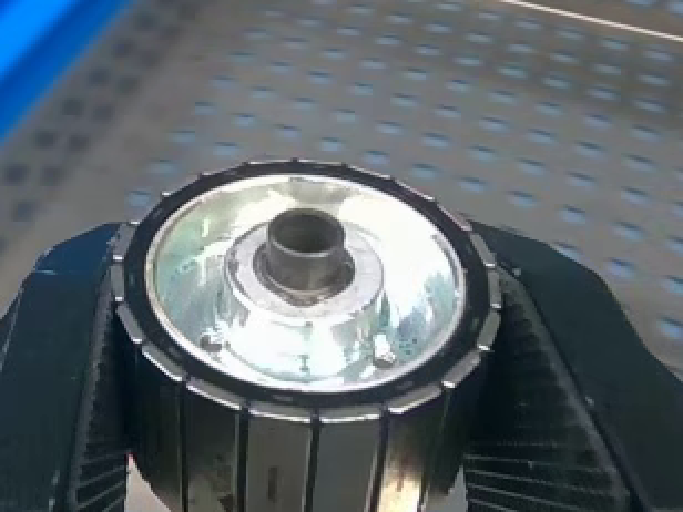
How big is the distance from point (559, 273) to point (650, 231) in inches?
8.88

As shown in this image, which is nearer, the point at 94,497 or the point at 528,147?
the point at 94,497

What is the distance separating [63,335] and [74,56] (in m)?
0.22

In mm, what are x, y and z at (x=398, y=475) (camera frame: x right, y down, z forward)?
(4, 18, 78)

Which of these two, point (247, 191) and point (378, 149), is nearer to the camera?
point (247, 191)

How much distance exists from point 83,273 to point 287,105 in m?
0.24

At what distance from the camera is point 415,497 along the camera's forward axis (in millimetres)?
82

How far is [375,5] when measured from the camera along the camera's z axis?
35.2 cm

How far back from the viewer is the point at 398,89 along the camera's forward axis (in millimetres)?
322

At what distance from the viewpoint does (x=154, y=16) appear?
0.29 metres

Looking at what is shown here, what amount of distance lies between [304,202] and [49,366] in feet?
0.11

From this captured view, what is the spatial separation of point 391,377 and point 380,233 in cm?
1.7

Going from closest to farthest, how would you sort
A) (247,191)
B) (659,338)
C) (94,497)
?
(94,497), (247,191), (659,338)

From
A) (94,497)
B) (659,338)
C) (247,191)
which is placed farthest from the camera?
(659,338)

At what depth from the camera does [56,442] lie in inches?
2.39

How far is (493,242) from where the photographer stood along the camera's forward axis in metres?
0.09

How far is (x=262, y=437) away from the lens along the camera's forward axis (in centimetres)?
7.2

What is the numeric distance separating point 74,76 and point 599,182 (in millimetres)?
174

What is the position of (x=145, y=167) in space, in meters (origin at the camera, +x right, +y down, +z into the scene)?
(-0.064, -0.029, 0.283)

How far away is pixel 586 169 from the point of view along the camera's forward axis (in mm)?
309

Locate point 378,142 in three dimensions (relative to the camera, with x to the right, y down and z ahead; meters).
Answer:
(0.012, -0.039, 0.305)

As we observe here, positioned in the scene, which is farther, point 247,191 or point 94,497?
point 247,191

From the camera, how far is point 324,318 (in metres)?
0.08
